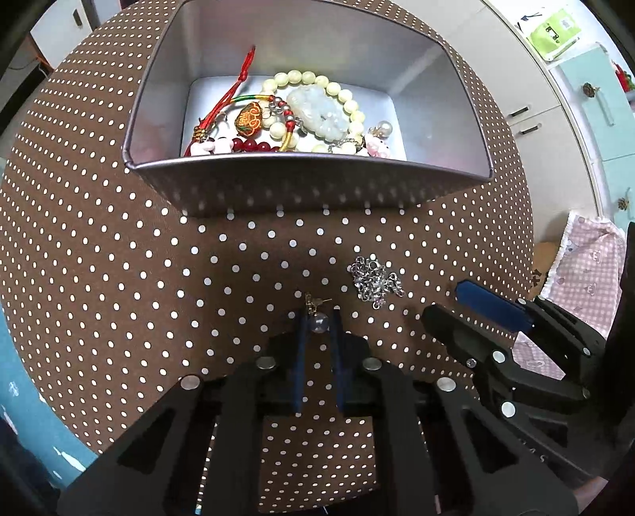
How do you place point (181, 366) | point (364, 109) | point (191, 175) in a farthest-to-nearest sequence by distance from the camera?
point (364, 109)
point (181, 366)
point (191, 175)

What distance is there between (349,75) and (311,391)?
0.273 meters

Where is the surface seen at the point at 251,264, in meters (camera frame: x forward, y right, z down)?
(0.162, -0.043, 0.005)

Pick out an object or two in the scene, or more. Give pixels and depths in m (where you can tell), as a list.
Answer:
- silver chain (375, 280)
- pink checked cloth (584, 274)
- silver tin box (310, 175): 0.110 m
- pearl earring (318, 322): 0.133 m

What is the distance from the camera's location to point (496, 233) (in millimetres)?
234

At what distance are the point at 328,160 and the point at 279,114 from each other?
112 millimetres

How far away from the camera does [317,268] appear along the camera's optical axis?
0.174 metres

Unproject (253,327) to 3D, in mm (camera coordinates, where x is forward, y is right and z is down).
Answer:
(160, -43, 48)

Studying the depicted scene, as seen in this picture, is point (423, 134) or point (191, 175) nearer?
point (191, 175)

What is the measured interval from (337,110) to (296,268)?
0.450 ft

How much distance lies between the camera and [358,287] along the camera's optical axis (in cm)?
18.2

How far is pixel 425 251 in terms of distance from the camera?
0.202 metres

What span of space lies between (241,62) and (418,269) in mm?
236

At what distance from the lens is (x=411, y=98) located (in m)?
0.181

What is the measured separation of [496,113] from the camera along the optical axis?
261 millimetres

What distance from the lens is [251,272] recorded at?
0.161 metres

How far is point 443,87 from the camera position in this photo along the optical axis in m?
0.142

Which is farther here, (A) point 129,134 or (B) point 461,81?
(B) point 461,81
